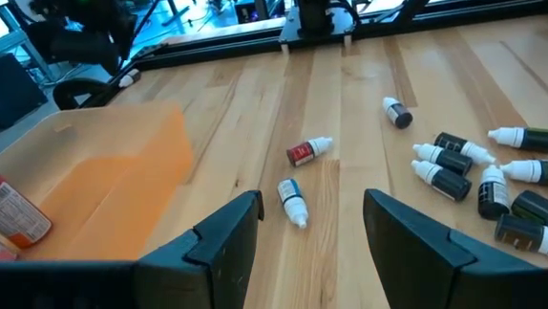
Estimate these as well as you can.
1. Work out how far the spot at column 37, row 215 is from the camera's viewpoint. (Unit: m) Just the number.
0.310
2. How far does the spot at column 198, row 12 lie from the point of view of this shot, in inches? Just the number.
149.7
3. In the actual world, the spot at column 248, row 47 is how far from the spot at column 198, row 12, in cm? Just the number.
369.9
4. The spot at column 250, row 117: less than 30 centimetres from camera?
Nope.
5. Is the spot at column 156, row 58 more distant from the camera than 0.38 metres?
Yep.
